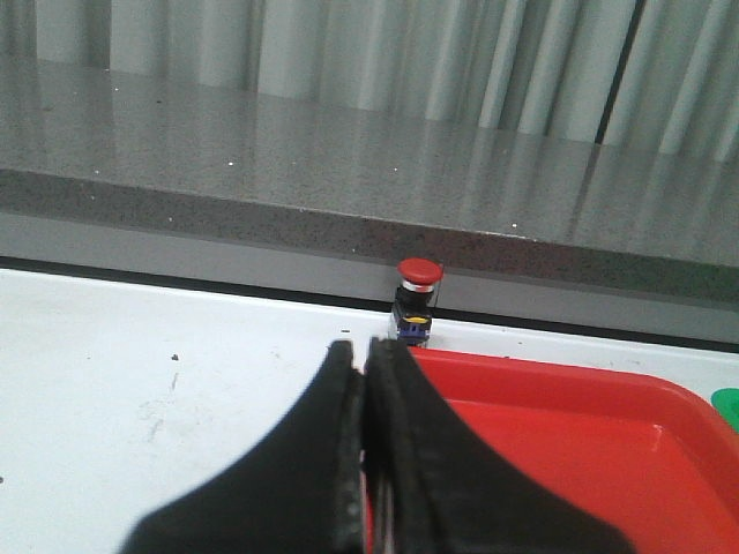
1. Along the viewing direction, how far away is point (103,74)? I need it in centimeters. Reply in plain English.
Point (103,74) sits 103.8 centimeters from the camera.
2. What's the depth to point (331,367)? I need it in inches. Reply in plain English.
Point (331,367) appears at a camera distance of 4.3 inches.
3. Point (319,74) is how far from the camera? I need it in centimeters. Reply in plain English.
From the lens, point (319,74) is about 113.1 centimeters away.
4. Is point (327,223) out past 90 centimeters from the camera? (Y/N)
N.
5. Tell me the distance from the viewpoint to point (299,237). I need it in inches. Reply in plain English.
Seen from the camera, point (299,237) lies at a depth of 20.7 inches.
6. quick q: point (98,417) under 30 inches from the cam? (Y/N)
Y.
